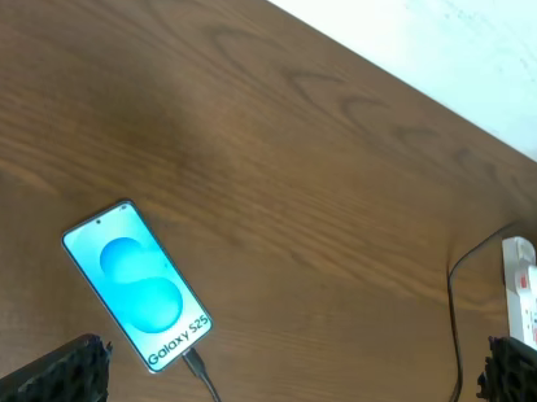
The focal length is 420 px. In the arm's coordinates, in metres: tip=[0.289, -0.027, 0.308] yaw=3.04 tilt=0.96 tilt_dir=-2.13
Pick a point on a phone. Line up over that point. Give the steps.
Phone: at (140, 287)
Where the gripper would land: (85, 367)
Gap right in the image ≈ 0.032 m
Gap up in the image ≈ 0.070 m
Image right, in the arm's axes = (cos(yaw), sin(yaw)) = (cos(3.04), sin(3.04)) = (-0.995, 0.101)
Image up, in the arm's axes = (-sin(yaw), cos(yaw)) = (-0.101, -0.995)
Move = gap right × image right + gap up × image up = 0.032 × (-0.995, 0.101) + 0.070 × (-0.101, -0.995) = (-0.039, -0.066) m
New position = tip + move = (0.289, -0.027) + (-0.039, -0.066) = (0.250, -0.093) m
Length of the move = √((-0.039)² + (-0.066)²) = 0.077 m
Lined up already (within 0.02 m)? 0.077 ≥ 0.02, so no
